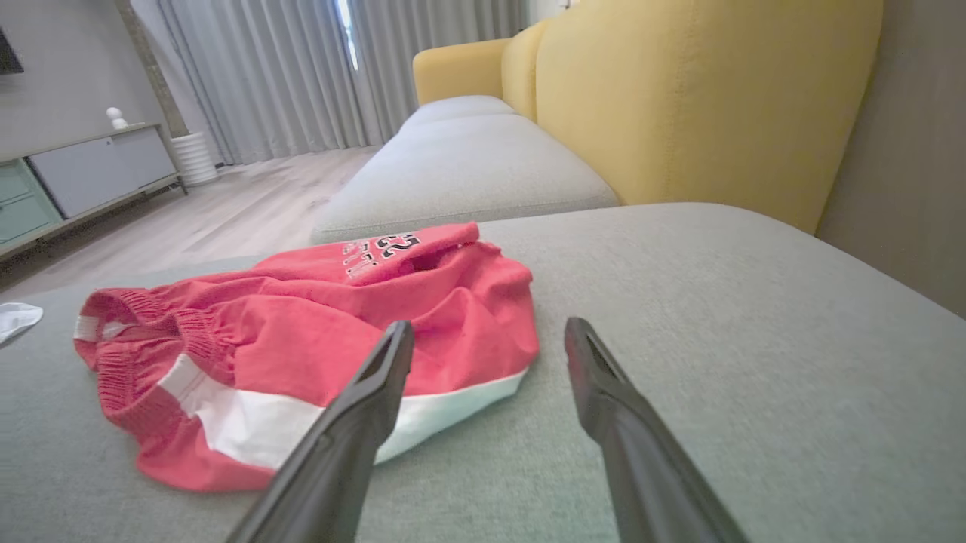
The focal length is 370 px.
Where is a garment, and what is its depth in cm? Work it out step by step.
Position in the image: (223, 353)
Edges: (101, 405), (533, 317)
Apparent size = sqrt((533 - 101)^2 + (405 - 317)^2) = 441 px
Physical size ≈ 25.4 cm
Depth = focal length * physical size / apparent size = 370 * 25.4 / 441 = 21.3 cm
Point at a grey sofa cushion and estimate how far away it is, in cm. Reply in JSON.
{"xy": [793, 360], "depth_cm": 21.4}
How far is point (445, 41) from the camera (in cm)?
315.6
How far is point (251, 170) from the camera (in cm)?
316.3
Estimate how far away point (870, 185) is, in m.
0.534
